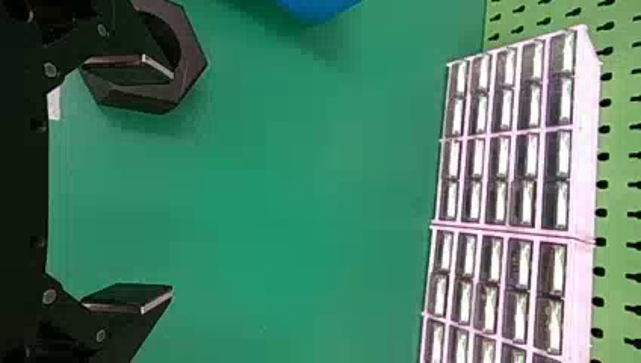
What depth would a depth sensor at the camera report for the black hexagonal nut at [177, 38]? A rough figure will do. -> 26 centimeters
